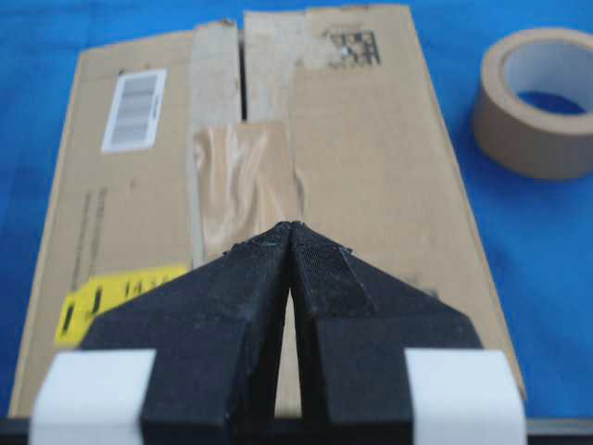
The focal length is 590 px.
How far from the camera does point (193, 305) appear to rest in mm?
82

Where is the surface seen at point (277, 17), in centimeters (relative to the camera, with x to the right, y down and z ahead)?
(-0.5, -12.5, 36.6)

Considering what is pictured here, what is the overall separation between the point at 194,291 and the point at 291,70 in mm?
272

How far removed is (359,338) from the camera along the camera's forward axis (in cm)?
7.2

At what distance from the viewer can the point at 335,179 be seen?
0.30 m

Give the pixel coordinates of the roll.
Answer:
(539, 104)

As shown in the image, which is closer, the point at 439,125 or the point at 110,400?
the point at 110,400

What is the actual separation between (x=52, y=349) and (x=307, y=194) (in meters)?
0.14

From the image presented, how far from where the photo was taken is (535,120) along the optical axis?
1.251 ft

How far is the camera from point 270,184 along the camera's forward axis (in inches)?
11.75

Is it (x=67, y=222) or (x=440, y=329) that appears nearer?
(x=440, y=329)

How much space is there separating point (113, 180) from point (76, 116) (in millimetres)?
59

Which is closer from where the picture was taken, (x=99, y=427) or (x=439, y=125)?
(x=99, y=427)

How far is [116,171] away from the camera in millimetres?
313

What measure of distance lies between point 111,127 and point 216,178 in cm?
7.5

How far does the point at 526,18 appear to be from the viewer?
1.662 ft

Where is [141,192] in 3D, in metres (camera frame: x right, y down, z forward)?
(-0.074, -0.013, 0.303)

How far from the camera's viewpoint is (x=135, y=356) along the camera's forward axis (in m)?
0.07
